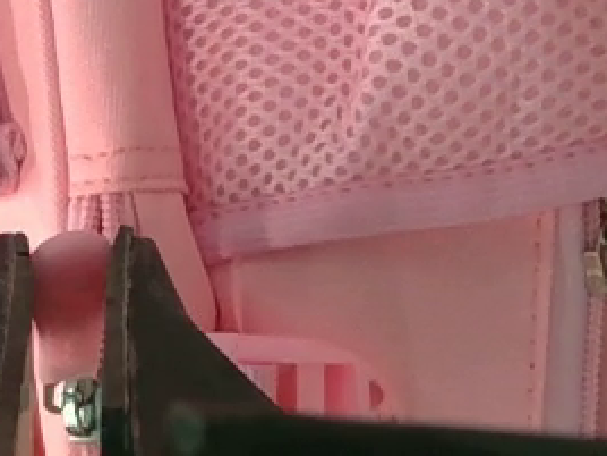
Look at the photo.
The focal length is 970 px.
Not the pixel distance, the real one: how far is pixel x=82, y=232 from pixel x=553, y=375? Answer: 0.086 m
Who is nearer to the camera, pixel x=186, y=26 or pixel x=553, y=375? Answer: Pixel x=186, y=26
Need depth of pixel x=354, y=232 from the camera. Answer: 0.158 m
From this vantage point, how far off is pixel x=62, y=289? Answer: 0.115 m
Range to pixel x=605, y=357? Answer: 0.187 m
